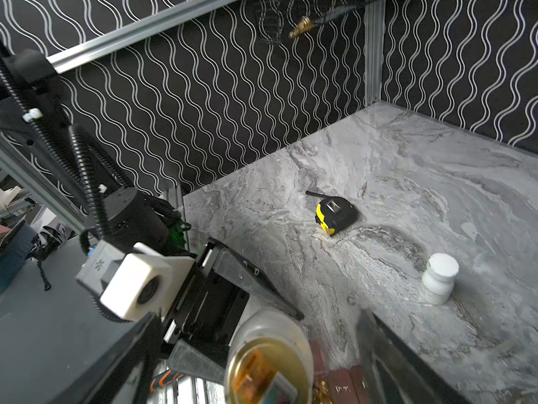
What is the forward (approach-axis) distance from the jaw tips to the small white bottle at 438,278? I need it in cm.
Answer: 14.8 centimetres
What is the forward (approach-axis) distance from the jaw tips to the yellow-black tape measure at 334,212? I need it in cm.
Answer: 32.2 centimetres
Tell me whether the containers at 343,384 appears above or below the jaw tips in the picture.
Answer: below
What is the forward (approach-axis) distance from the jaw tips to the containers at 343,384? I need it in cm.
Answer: 8.6 centimetres
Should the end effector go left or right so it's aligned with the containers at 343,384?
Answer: right
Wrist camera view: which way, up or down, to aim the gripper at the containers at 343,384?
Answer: down
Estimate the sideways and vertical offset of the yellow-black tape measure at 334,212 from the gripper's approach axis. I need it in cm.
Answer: 15.2 centimetres right; 14.6 centimetres down
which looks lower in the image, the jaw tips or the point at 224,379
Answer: the point at 224,379
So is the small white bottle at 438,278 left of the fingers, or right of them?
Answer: right
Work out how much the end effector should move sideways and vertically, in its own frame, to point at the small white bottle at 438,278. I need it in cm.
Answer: 22.9 centimetres right; 13.2 centimetres down
